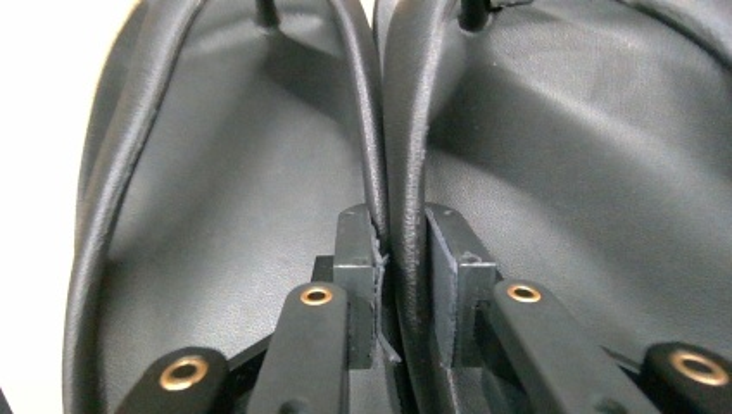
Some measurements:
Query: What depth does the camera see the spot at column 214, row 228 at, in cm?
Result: 16.0 centimeters
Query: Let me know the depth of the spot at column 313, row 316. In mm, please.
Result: 65 millimeters
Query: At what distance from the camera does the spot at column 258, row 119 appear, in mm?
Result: 176 millimeters
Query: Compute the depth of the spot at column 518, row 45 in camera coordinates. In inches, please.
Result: 7.0 inches
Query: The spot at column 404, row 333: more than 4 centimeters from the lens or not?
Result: yes
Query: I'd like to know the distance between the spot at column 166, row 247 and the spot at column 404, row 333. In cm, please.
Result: 11.2 centimeters
